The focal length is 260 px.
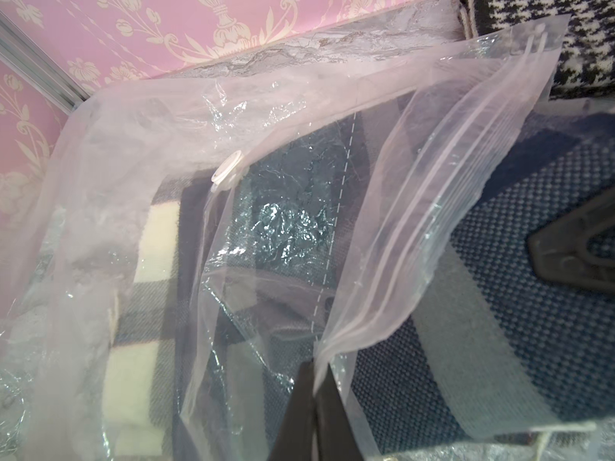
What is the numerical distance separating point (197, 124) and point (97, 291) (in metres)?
0.241

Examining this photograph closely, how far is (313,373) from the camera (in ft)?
0.278

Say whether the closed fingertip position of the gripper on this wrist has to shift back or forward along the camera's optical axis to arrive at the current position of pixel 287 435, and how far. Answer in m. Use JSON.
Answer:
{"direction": "back", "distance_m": 0.032}

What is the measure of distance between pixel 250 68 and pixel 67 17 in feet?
0.932

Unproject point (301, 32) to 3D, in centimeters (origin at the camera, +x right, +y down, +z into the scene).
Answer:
(-1.1, -32.0, 44.1)

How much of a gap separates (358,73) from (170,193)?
29.5cm

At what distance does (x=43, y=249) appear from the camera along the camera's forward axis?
35.0cm

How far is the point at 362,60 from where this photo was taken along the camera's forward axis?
367 mm

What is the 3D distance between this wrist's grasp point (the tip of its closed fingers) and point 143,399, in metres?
0.235

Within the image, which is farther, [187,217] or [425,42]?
[425,42]

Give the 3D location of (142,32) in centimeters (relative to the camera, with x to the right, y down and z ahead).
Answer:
(-27.2, -30.6, 42.9)

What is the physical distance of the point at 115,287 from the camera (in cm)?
30.1

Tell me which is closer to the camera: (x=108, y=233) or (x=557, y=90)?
(x=557, y=90)

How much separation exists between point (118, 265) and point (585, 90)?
0.543m

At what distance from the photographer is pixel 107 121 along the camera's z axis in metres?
0.437

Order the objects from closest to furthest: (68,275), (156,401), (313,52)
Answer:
(156,401), (68,275), (313,52)

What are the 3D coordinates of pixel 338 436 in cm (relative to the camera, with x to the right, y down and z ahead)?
(0.7, 4.6, 6.3)

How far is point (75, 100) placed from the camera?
0.492 metres

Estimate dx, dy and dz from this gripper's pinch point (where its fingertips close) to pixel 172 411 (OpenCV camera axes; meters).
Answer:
(-0.119, 0.096, 0.131)

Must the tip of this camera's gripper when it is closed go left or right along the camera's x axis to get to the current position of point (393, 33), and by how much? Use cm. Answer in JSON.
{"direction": "right", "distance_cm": 12.5}

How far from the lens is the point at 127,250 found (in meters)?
0.319

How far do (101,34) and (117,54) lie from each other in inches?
1.26

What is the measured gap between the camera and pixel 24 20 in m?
0.402

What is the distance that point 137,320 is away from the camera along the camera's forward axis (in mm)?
276

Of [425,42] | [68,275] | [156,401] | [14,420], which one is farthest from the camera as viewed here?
[425,42]

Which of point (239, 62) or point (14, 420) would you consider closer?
point (14, 420)

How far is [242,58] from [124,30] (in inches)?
7.61
